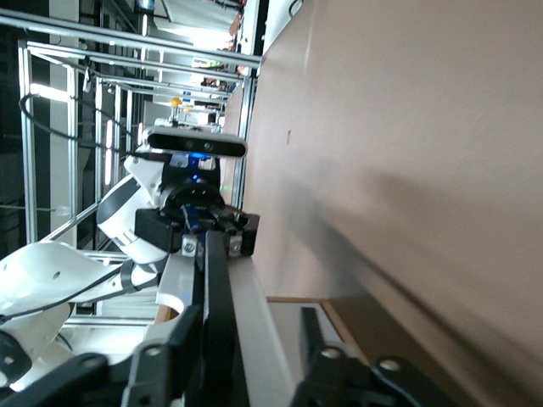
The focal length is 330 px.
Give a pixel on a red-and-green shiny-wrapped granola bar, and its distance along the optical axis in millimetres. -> no red-and-green shiny-wrapped granola bar in view
